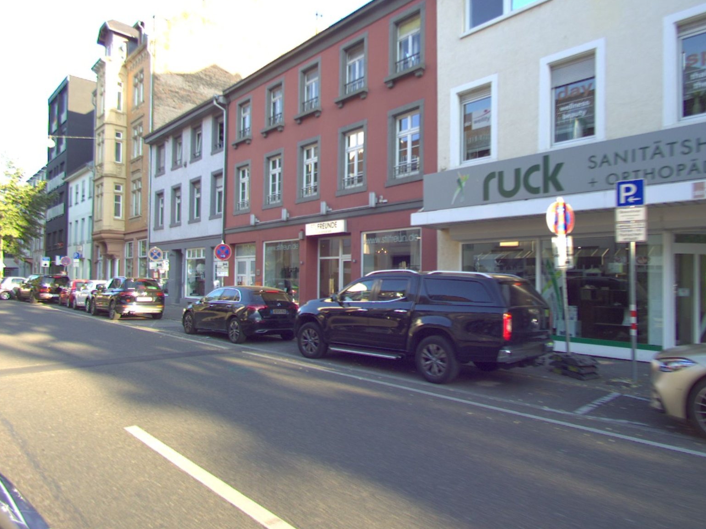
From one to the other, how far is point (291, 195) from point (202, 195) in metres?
7.55

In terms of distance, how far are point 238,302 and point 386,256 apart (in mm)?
9542

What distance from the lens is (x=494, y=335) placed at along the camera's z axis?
642cm

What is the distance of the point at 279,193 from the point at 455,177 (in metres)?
9.15

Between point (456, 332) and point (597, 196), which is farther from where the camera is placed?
point (597, 196)

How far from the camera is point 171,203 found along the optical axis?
84.0ft

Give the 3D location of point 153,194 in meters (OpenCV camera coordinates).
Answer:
(-11.86, -4.03, 27.55)

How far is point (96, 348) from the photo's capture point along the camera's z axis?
10.1 m

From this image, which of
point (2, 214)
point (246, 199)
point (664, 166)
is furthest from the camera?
point (2, 214)

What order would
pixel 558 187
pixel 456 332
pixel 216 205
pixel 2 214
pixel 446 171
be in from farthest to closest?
1. pixel 2 214
2. pixel 216 205
3. pixel 446 171
4. pixel 558 187
5. pixel 456 332

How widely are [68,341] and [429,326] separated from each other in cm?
904

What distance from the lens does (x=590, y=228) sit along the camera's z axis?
897 centimetres

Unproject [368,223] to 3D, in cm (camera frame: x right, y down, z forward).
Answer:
(50, -123, 1417)

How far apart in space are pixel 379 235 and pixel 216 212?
34.1ft

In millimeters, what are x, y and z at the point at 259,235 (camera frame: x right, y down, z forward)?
(-3851, -1169, 18905)

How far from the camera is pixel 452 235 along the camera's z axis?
11866 mm

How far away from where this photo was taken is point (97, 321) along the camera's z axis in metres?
17.6

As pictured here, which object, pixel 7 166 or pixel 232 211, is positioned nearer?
pixel 232 211

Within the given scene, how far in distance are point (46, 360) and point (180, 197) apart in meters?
17.4

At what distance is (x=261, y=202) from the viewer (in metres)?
18.8

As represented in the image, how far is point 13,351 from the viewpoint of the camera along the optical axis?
950 cm

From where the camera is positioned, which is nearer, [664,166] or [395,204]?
[664,166]

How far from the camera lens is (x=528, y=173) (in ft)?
30.1
